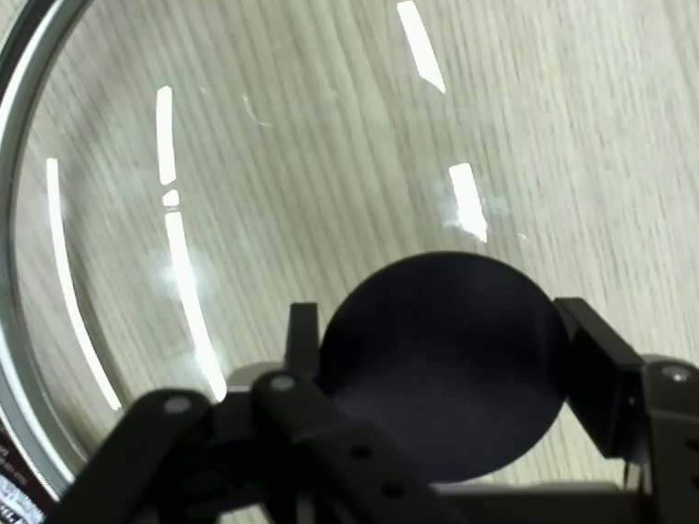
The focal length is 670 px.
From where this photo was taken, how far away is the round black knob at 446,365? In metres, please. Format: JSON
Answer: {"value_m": 0.148}
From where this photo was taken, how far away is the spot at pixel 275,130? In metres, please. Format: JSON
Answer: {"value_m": 0.223}
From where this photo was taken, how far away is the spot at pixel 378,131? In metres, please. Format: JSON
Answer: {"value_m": 0.223}
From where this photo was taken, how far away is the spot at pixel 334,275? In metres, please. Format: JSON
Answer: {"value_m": 0.236}
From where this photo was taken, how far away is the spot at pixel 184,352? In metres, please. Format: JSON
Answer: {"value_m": 0.246}
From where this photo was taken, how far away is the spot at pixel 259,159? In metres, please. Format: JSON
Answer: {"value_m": 0.226}
